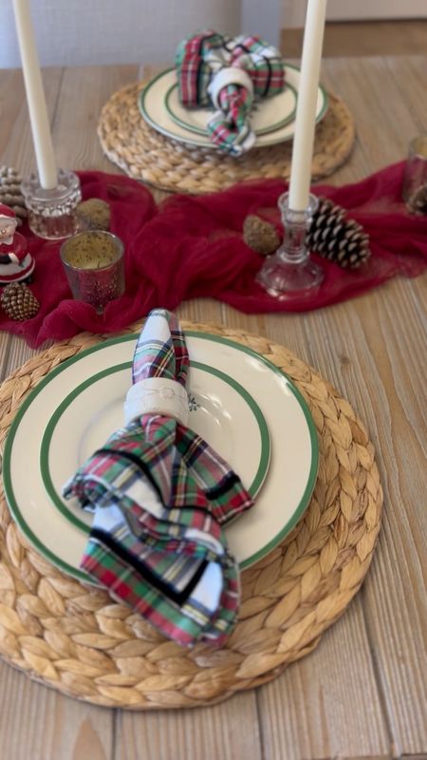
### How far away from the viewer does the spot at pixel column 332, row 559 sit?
Around 101 centimeters.

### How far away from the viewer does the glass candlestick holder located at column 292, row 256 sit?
Around 128 centimeters.

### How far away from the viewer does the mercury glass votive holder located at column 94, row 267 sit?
Around 121 centimeters.

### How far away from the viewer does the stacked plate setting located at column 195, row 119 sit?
Around 146 centimeters.

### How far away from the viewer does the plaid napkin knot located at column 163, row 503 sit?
Around 95 centimeters.

